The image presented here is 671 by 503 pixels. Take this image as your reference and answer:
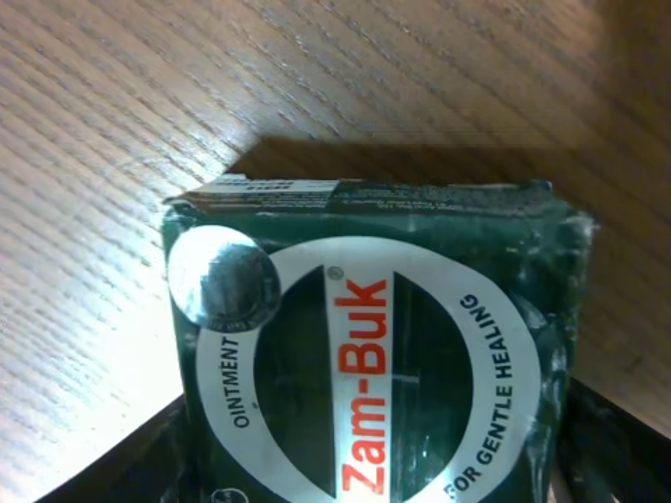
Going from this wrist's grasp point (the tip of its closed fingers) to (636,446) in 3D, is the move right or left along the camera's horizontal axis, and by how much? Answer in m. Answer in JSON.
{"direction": "right", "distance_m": 0.037}

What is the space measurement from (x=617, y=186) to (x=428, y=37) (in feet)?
0.140

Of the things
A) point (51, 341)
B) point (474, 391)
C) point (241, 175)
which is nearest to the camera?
point (474, 391)

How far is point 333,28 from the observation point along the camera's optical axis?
77 mm

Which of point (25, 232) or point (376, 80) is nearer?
point (376, 80)

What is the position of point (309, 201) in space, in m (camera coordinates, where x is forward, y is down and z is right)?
(0.067, -0.007, -0.004)

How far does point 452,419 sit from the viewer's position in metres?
0.069

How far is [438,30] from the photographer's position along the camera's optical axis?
0.074m

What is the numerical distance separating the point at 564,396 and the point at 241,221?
0.054 meters

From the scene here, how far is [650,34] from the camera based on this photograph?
7.0cm

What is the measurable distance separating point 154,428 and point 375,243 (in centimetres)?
4.8

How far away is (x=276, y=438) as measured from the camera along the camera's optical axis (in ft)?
0.241

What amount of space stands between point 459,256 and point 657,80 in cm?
4.8

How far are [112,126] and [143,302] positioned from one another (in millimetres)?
38

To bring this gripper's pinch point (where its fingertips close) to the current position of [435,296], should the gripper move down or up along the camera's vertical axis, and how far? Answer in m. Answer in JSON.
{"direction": "up", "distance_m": 0.028}

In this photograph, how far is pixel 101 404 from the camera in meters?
0.114

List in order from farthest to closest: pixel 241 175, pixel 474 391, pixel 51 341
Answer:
pixel 51 341 > pixel 241 175 > pixel 474 391

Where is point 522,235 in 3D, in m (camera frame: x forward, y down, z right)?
(0.059, -0.002, 0.025)

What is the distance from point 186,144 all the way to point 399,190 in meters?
0.043

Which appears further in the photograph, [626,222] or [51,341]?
[51,341]

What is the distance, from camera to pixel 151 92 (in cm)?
8.5

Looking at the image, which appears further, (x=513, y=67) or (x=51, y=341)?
(x=51, y=341)

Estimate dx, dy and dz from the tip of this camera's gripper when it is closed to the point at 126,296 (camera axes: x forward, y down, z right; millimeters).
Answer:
(7, -24, -51)

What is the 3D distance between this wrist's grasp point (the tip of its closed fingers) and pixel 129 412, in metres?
0.059

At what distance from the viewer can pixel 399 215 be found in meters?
0.061

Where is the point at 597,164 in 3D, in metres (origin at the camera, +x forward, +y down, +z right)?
(0.078, -0.016, 0.047)

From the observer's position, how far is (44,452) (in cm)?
12.3
